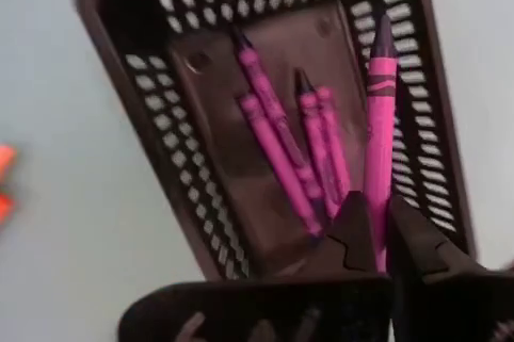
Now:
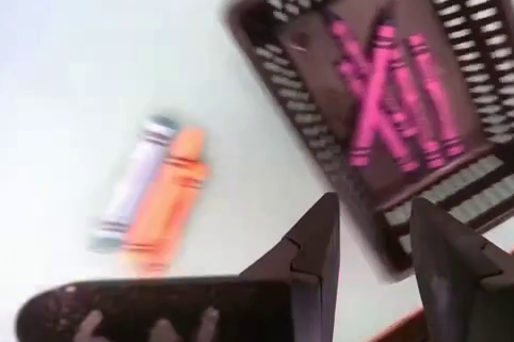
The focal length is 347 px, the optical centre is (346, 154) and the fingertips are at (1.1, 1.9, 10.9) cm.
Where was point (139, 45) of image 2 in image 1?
out of view
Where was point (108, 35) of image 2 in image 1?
out of view
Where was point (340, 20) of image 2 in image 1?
[252, 49]
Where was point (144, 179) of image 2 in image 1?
out of view
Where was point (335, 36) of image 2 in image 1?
[243, 66]
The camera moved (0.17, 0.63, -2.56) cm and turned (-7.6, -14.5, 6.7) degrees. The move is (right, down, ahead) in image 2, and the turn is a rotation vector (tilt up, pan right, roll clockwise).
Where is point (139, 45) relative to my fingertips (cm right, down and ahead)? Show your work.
In image 1: out of view, so can't triangulate
Depth ~ 15.0 cm
Right of the camera ~ -9.1 cm
Down from the camera ~ -4.8 cm
Offset = (right, down, depth) - fingertips = (-9.1, -4.8, 15.0) - (1.1, 1.9, 10.9) = (-10.2, -6.7, 4.1) cm
Between the fingers? no
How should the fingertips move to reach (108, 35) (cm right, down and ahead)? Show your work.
In image 1: out of view, so can't triangulate
Depth ~ 14.8 cm
Right of the camera ~ -10.3 cm
Down from the camera ~ -5.1 cm
Offset = (right, down, depth) - fingertips = (-10.3, -5.1, 14.8) - (1.1, 1.9, 10.9) = (-11.4, -7.0, 3.9) cm
Between the fingers? no
